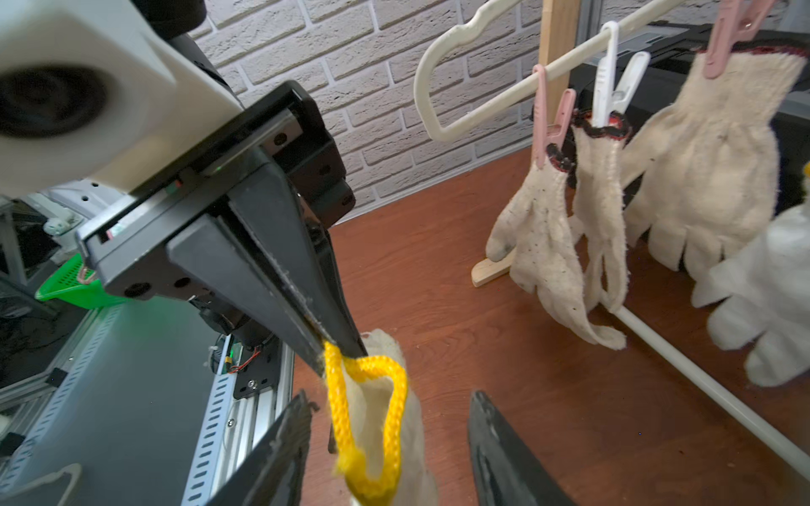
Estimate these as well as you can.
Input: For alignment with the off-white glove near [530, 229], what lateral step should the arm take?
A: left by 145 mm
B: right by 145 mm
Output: B: right by 145 mm
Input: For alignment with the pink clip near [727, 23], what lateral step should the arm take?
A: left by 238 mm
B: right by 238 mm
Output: B: right by 238 mm
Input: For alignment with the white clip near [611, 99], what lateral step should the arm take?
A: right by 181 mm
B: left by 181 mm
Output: A: right by 181 mm
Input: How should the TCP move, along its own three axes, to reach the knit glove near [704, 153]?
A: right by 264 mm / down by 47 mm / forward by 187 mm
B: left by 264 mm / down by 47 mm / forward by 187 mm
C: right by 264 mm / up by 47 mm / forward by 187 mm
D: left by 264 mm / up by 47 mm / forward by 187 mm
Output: C: right by 264 mm / up by 47 mm / forward by 187 mm
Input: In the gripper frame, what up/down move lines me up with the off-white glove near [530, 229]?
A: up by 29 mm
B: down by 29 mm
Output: B: down by 29 mm
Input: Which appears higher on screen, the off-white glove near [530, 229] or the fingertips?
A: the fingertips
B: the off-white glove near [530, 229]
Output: B: the off-white glove near [530, 229]
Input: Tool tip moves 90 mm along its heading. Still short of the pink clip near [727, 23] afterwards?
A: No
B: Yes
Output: B: Yes
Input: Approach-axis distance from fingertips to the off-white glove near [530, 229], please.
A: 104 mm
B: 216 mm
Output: B: 216 mm
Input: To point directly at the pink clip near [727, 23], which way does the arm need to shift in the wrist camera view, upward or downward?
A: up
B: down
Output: A: up
